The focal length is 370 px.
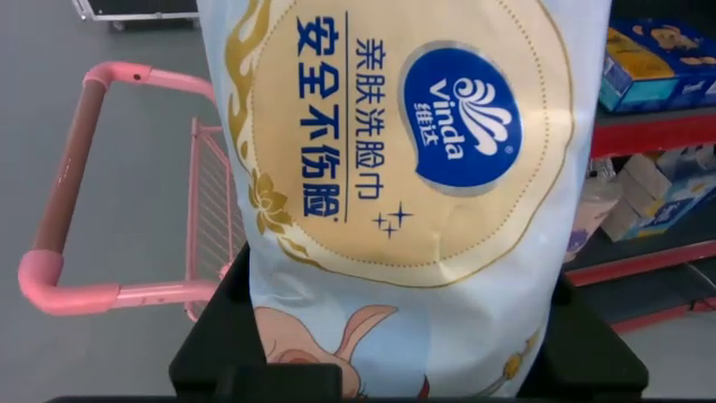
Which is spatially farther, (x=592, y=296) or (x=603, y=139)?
(x=592, y=296)

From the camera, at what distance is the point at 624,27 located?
47.9cm

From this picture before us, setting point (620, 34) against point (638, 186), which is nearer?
point (620, 34)

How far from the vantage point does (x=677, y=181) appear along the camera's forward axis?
0.696m

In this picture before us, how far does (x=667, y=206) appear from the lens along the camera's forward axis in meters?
0.753

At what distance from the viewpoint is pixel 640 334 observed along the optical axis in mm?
1212

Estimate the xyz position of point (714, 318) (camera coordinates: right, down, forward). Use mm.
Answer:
(1231, 385, 1248)

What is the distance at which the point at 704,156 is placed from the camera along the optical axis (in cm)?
73.0

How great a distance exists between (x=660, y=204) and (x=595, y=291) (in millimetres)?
554

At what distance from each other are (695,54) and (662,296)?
1.086 m

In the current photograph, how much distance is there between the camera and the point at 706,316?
4.132 feet

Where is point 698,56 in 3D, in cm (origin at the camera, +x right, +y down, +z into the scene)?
(41.6, -17.9, 44.1)

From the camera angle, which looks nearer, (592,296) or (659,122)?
(659,122)

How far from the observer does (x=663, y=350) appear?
118.3 centimetres

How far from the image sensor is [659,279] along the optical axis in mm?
1240

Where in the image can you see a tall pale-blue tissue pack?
(414,191)

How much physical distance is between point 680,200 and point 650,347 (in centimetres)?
70.5

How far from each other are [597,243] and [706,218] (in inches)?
12.73
